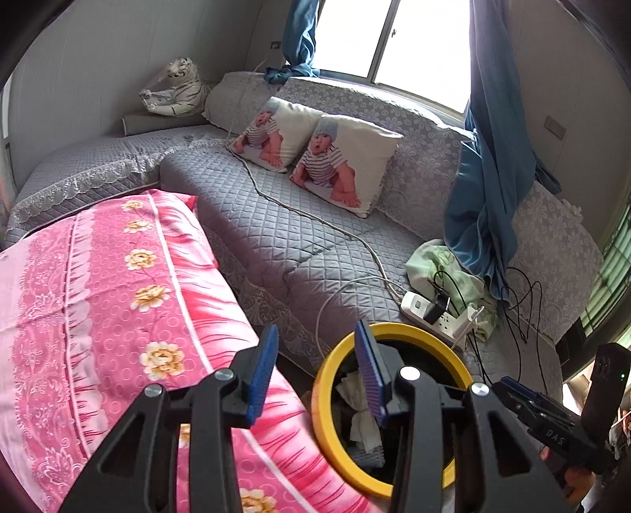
> is the surface at [176, 85] further away than 60 cm from cam
yes
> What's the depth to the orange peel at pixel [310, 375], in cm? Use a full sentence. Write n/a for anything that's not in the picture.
n/a
> Where in the image can you see a hanging blue curtain? Write n/a for anything that's not in the picture.
[485, 189]
> For my depth test, please say which of the surface at [375, 431] and the surface at [264, 207] is the farther object. Use a full sentence.
Between the surface at [375, 431] and the surface at [264, 207], the more distant from the lens is the surface at [264, 207].
